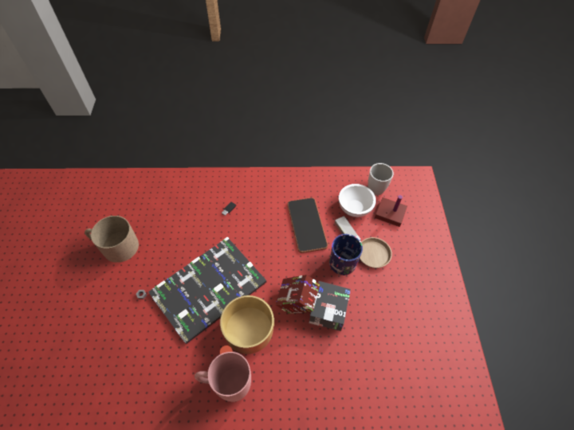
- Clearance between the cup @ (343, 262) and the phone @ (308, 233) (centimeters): 2.1
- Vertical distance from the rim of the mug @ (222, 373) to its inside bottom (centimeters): 10.2
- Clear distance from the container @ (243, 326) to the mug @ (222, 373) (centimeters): 2.4
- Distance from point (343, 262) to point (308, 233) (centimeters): 14.7
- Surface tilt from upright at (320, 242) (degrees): 90
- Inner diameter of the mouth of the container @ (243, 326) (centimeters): 10.7
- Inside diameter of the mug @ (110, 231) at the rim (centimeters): 8.6
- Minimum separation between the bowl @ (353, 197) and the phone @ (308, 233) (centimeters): 5.9
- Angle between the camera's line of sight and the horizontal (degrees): 57
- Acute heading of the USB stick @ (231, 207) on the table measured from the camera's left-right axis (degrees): 54
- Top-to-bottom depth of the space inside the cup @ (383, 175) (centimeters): 7.2
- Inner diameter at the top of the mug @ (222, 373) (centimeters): 7.6
